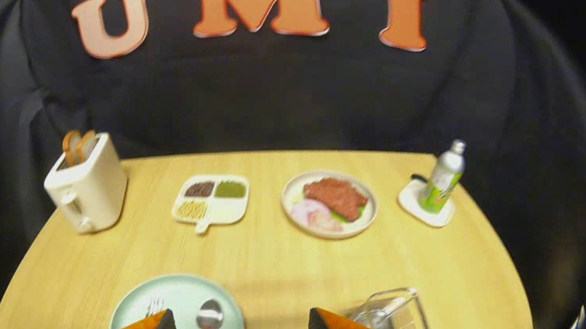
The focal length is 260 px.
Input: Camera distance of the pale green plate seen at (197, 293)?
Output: About 0.319m.
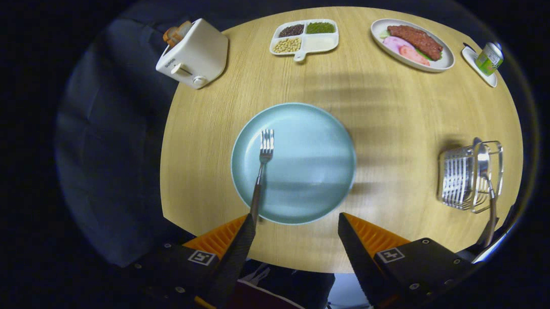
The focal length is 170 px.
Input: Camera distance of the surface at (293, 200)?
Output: About 0.253m.
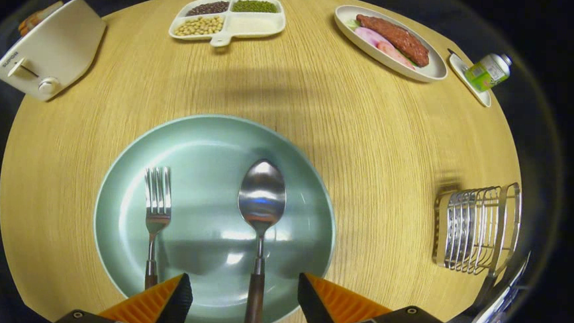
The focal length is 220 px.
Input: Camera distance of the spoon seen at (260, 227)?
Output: About 0.163m.
